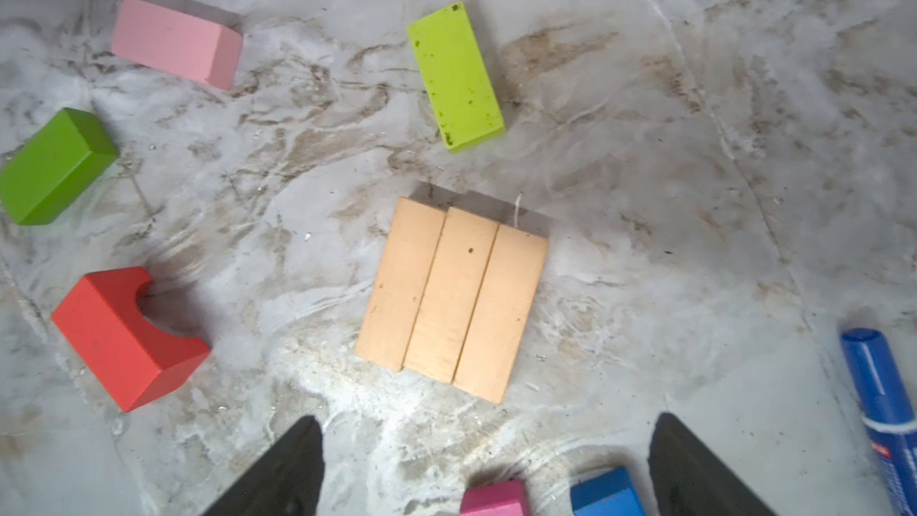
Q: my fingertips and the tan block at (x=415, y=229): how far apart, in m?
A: About 0.108 metres.
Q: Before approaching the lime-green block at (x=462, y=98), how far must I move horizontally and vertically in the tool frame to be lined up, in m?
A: 0.009 metres left, then 0.047 metres up.
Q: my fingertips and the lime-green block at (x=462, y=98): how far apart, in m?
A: About 0.135 metres.
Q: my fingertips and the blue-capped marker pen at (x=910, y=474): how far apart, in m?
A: About 0.190 metres.
